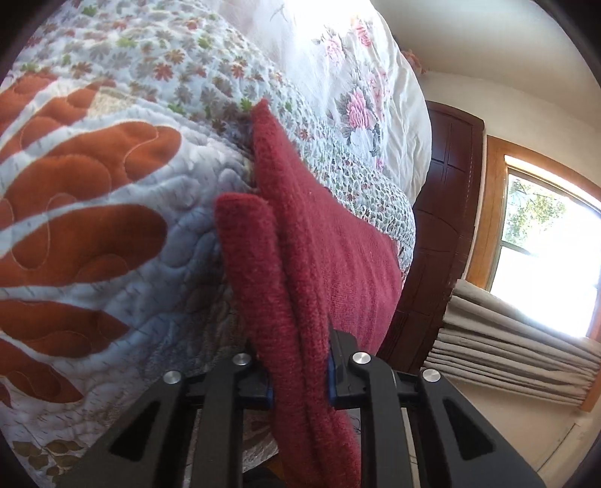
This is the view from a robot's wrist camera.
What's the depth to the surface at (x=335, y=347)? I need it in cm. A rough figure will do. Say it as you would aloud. eight centimetres
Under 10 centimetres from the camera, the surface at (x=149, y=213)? yes
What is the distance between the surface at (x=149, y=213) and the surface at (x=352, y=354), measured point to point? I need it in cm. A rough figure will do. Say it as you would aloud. nine centimetres
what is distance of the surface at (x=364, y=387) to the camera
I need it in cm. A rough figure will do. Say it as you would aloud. seven centimetres
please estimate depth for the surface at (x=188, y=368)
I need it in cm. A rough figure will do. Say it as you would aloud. twelve centimetres
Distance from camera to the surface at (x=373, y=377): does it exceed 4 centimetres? yes
